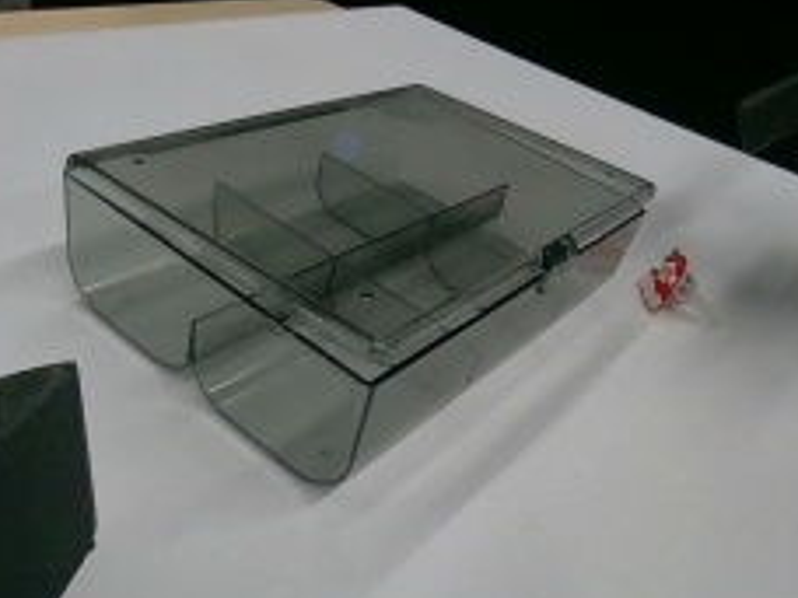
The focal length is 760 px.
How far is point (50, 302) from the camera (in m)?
0.248
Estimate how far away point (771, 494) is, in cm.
25.4
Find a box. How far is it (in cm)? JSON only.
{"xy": [327, 250], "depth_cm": 22.3}
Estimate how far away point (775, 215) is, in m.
0.468
